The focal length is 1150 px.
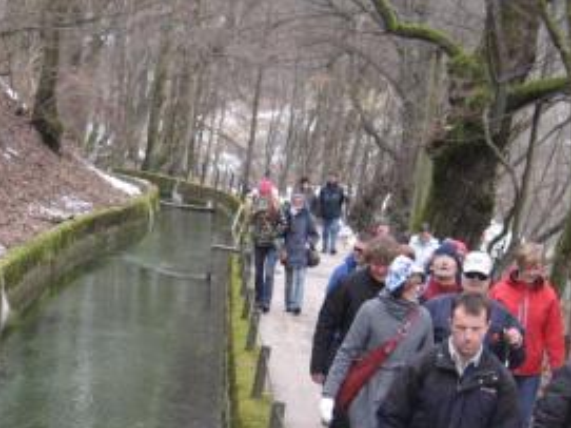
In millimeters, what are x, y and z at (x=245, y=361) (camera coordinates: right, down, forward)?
(-439, 1621, 12539)

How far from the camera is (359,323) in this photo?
24.1 feet

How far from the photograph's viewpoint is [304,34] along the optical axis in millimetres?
28305

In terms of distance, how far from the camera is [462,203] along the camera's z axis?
48.5ft

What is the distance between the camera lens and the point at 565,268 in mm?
11319

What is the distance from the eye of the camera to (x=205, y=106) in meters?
54.1

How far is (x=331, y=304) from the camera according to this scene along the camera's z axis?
27.6 feet

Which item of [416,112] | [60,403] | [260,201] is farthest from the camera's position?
[416,112]

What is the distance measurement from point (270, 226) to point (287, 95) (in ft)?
143

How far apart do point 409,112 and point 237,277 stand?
28.3ft

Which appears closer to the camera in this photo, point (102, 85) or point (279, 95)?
point (102, 85)

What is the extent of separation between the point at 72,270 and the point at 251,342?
991 centimetres

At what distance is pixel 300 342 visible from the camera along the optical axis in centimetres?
1439

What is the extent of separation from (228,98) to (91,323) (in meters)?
42.2

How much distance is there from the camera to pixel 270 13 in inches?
1223

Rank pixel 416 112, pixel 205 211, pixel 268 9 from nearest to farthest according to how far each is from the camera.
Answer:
pixel 416 112, pixel 268 9, pixel 205 211

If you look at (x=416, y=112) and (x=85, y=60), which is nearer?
(x=416, y=112)

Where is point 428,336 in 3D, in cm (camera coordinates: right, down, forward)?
(85, 73, 692)

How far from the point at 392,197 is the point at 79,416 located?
52.8ft

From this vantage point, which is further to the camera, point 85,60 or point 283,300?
point 85,60

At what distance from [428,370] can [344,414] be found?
7.29 feet

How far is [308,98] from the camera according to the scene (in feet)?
181

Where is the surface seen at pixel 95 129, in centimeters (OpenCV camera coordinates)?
(-792, -352, 4779)
